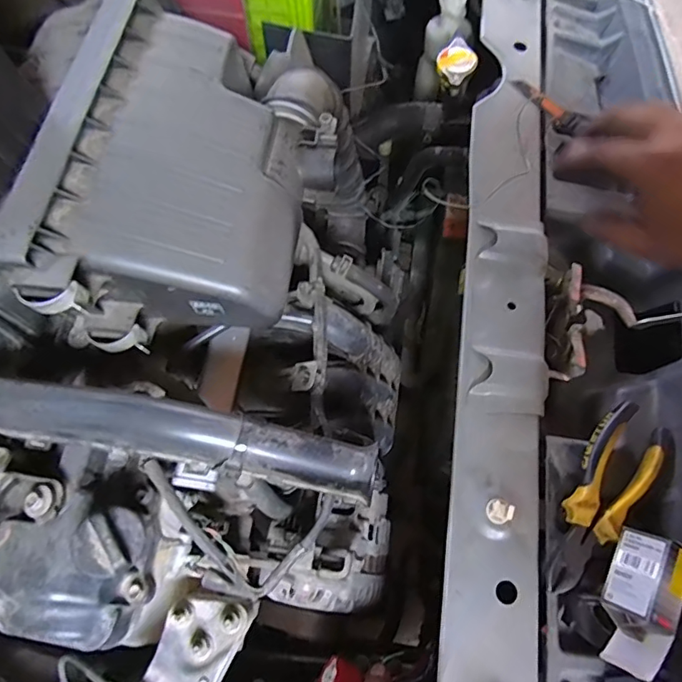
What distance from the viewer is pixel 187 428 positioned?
0.327 meters

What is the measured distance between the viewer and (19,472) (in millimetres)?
372

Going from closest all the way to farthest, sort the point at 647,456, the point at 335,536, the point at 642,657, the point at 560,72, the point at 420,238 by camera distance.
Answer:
the point at 642,657, the point at 647,456, the point at 335,536, the point at 560,72, the point at 420,238

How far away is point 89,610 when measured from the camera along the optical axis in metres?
0.379

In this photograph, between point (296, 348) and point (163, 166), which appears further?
point (296, 348)

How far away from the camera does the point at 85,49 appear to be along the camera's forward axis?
392 mm

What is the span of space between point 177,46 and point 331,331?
10.29 inches

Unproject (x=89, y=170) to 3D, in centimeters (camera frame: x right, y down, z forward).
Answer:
(-16.7, -11.4, 35.2)

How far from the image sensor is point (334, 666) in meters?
0.419

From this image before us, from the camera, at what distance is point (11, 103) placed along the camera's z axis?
0.336 m

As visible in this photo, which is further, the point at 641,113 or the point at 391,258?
the point at 391,258

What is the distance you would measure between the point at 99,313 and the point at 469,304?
0.961 feet

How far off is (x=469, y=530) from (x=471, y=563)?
0.90 inches

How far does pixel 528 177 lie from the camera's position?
479 millimetres

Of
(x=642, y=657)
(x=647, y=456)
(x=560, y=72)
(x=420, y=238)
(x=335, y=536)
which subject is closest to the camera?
(x=642, y=657)

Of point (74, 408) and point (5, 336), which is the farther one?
point (5, 336)

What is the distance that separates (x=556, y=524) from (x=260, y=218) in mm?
322

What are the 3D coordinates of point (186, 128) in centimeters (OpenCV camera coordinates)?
(-11.1, -15.4, 37.7)

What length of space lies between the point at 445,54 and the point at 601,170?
0.281m

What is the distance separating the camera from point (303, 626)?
48.4cm

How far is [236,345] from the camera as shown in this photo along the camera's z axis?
0.459 m

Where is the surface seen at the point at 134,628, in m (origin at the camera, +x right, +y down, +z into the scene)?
(-0.166, 0.234, 0.409)

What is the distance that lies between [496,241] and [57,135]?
1.137 feet
